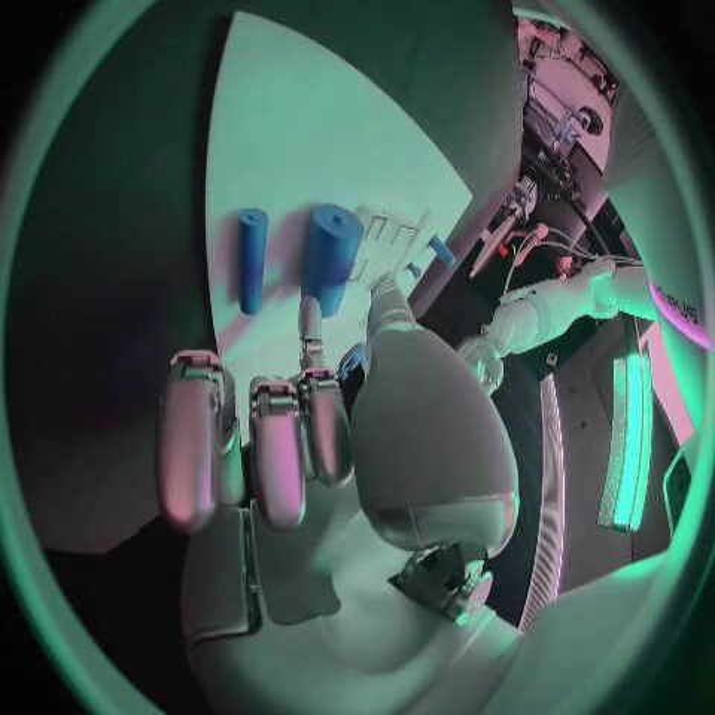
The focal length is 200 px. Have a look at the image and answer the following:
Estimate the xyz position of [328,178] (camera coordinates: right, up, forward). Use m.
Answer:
(-0.015, 0.087, 0.103)

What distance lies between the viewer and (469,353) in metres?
0.413

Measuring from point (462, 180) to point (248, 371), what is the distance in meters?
0.334

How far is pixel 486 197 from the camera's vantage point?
0.338 metres

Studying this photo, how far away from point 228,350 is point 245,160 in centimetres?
11.1

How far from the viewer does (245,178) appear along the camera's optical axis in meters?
0.071

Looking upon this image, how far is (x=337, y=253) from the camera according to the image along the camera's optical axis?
0.110 m

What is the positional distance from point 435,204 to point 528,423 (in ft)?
7.679

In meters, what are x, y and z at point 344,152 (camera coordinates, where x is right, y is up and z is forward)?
(-0.005, 0.098, 0.096)

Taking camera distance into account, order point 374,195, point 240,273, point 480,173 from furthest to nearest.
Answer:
1. point 480,173
2. point 374,195
3. point 240,273

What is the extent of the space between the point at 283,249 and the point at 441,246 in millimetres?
232

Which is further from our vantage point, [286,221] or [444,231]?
[444,231]

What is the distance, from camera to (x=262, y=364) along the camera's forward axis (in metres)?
0.187

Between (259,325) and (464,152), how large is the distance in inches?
10.73

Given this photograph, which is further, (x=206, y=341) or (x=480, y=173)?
(x=480, y=173)

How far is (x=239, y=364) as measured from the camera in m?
0.159

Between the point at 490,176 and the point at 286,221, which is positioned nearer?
the point at 286,221

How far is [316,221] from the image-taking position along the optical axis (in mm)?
102

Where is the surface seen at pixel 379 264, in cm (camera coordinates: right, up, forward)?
(2.5, 7.3, 19.0)

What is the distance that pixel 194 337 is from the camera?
110mm

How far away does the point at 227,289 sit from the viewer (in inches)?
4.11

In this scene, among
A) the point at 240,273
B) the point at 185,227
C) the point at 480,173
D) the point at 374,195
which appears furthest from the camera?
the point at 480,173

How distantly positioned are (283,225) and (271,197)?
0.018 metres
